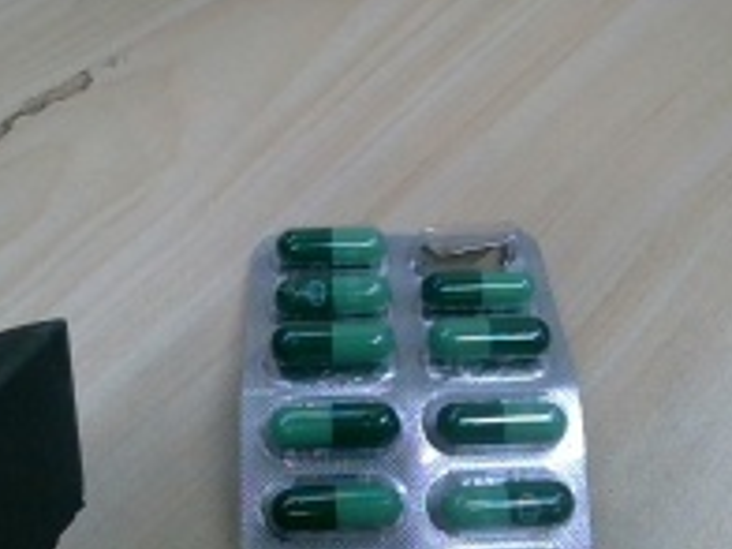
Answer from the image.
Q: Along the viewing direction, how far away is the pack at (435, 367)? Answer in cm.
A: approximately 14.7 cm
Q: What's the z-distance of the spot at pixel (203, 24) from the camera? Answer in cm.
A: approximately 19.6 cm
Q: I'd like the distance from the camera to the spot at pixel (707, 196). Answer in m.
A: approximately 0.178 m
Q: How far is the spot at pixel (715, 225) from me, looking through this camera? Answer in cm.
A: approximately 17.4 cm
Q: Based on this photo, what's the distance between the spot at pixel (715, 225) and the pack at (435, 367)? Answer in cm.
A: approximately 7.3 cm
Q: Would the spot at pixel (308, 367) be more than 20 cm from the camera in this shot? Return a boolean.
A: false
